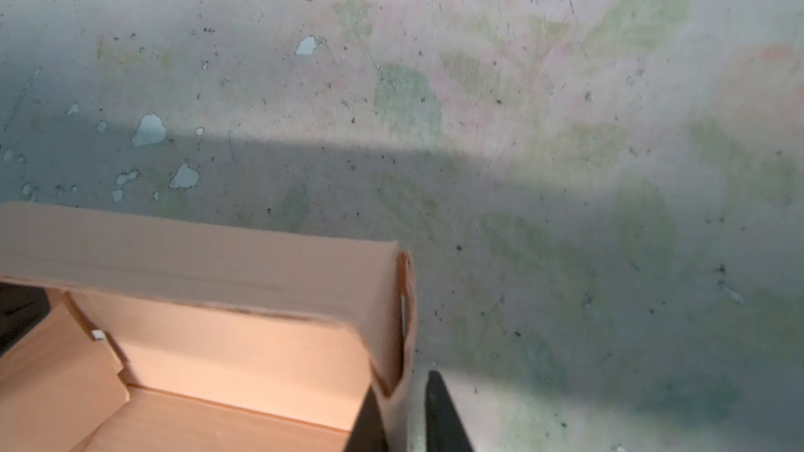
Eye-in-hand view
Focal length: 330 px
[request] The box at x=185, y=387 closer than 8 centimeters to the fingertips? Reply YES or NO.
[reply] NO.
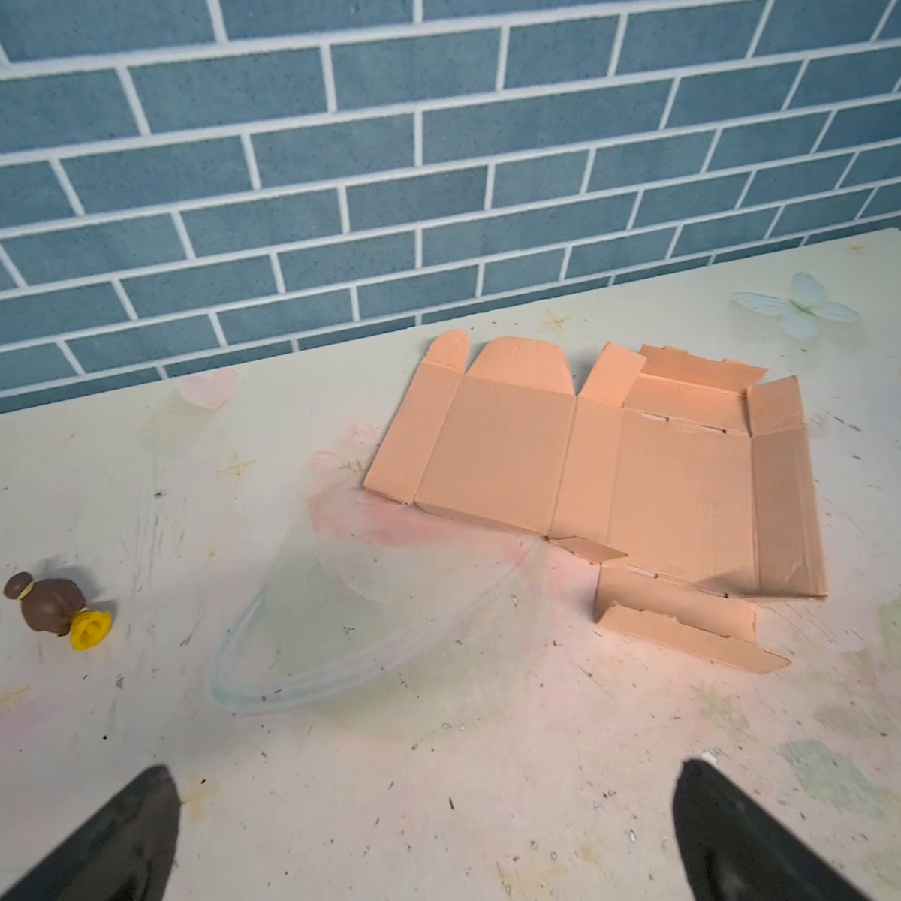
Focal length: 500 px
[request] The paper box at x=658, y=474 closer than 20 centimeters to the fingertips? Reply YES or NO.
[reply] NO.
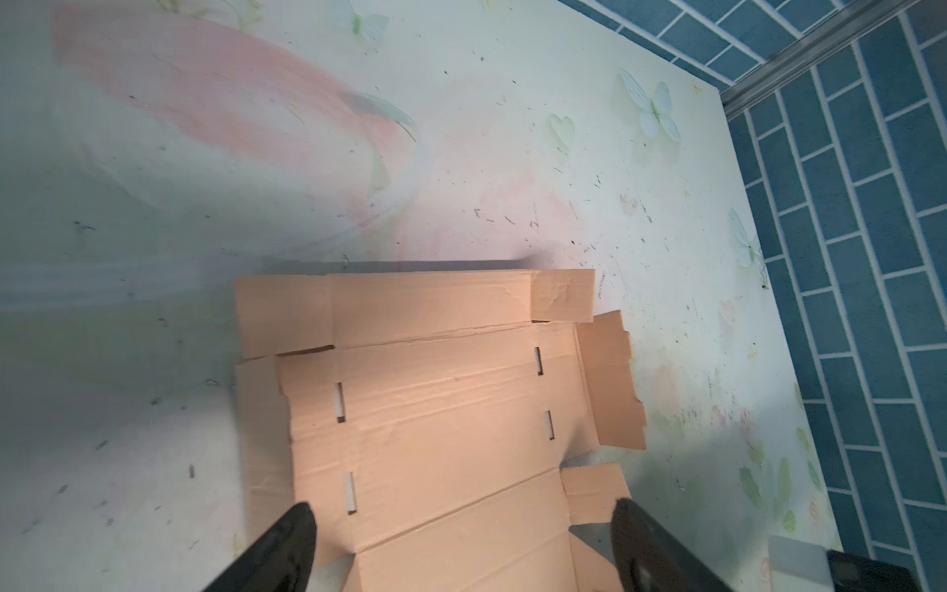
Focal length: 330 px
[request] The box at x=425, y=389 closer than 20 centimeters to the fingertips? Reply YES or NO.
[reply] YES.
